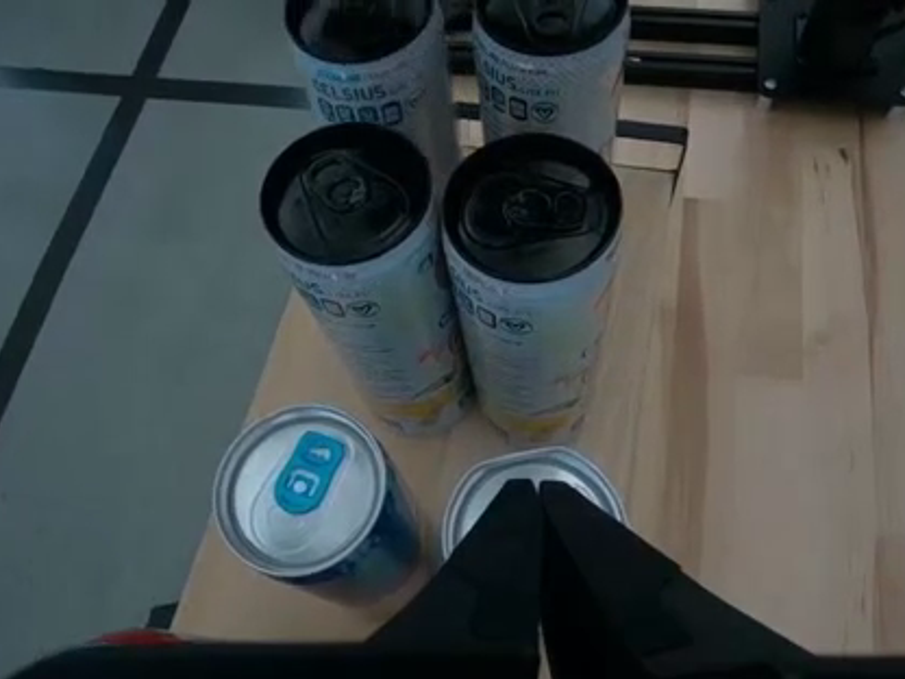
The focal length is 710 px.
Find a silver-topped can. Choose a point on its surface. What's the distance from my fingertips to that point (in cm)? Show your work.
Where the fingertips would meet: pixel (555, 522), depth ≈ 11.0 cm
Silver-topped can: pixel (314, 503), depth ≈ 20.4 cm
Ahead = object depth - fingertip depth = 20.4 - 11.0 = 9.4 cm
Right of the fingertips ≈ -6.1 cm
Down from the fingertips ≈ 1.1 cm
Total distance = √(ahead² + right² + down²) = √(9.4² + (-6.1)² + 1.1²) = 11.3 cm
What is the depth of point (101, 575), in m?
1.340
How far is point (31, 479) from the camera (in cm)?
142.4
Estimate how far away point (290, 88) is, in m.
1.770
